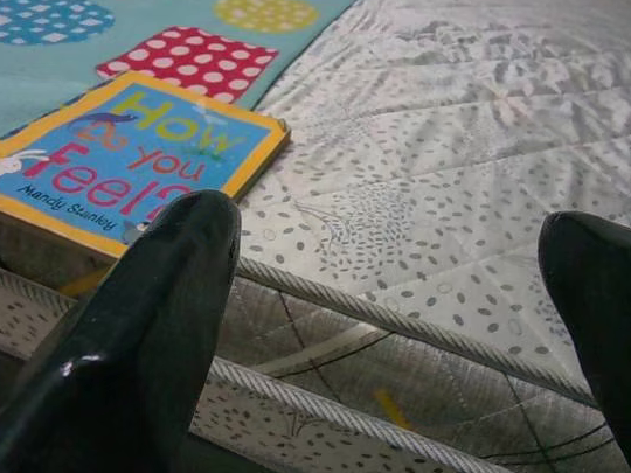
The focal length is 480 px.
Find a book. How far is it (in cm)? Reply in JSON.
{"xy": [90, 172], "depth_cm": 32.3}
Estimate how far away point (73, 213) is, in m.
0.293
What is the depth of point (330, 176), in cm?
38.5
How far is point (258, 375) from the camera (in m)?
0.309
